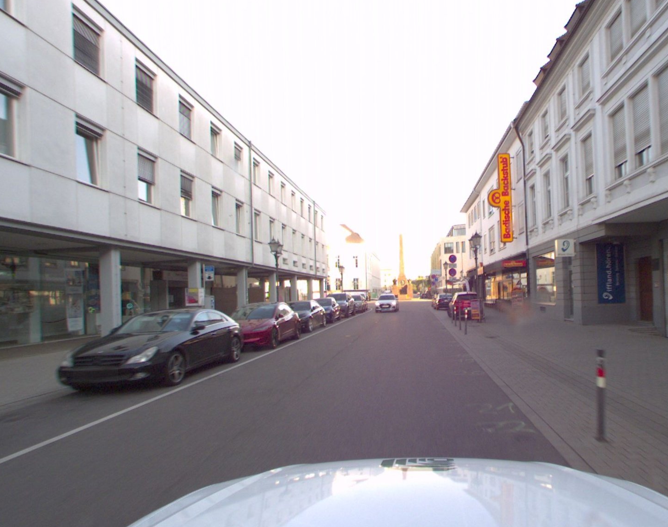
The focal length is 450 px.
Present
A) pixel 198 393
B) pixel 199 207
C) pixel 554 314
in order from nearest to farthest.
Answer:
pixel 198 393 → pixel 554 314 → pixel 199 207

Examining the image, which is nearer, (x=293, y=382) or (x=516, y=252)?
(x=293, y=382)

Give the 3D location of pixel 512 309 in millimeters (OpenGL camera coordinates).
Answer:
(10552, -2647, -24921)

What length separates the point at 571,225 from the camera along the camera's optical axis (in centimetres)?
1751

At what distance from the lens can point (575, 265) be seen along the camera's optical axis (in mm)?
17174

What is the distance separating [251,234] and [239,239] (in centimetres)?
204

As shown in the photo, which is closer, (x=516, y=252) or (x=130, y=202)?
(x=130, y=202)

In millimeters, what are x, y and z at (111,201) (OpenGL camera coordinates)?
(-7546, 2079, -17430)

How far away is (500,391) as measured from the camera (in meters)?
6.32

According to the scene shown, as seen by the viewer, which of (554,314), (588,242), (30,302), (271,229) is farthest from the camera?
(271,229)

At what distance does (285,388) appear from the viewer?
293 inches

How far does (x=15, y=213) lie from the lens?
13.6m

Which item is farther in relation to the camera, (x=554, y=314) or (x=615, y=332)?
(x=554, y=314)

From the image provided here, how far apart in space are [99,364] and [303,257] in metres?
36.4

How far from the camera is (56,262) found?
2201 cm

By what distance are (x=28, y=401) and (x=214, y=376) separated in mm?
2900

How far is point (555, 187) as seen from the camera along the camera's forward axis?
19598 millimetres

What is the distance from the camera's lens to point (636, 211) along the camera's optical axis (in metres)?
12.1

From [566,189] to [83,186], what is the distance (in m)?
18.4

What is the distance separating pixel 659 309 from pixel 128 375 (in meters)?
15.8

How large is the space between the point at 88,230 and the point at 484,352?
43.1 ft

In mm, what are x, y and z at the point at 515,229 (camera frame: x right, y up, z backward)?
(11862, 2201, -27652)

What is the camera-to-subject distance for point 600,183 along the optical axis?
48.1 feet
